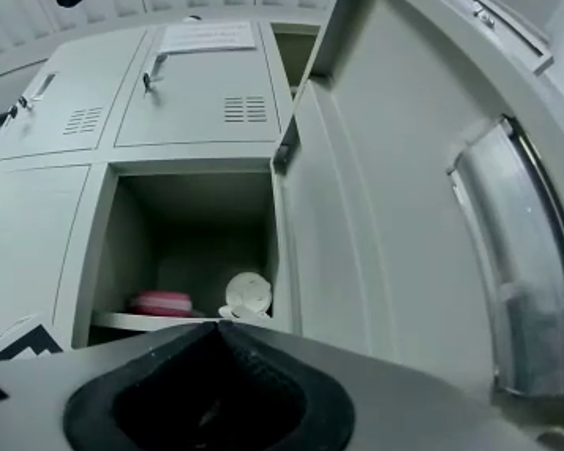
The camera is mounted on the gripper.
Tell me if the surface at column 365, row 8 is beyond 7.2 cm from the camera. Write 1 for yes and 0 for no.
Answer:
1
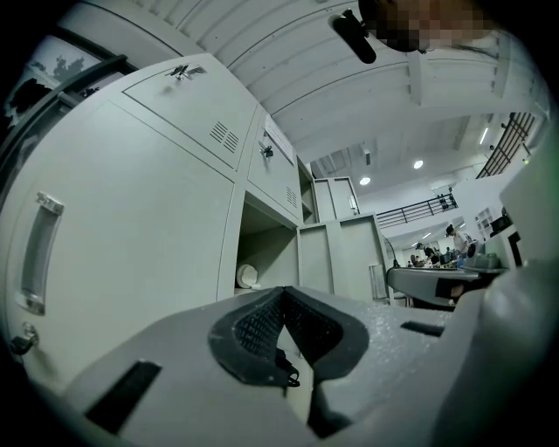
Tell me if the surface at column 327, row 187 is beyond 40 cm from the camera. Write 1 for yes and 0 for no.
Answer:
1
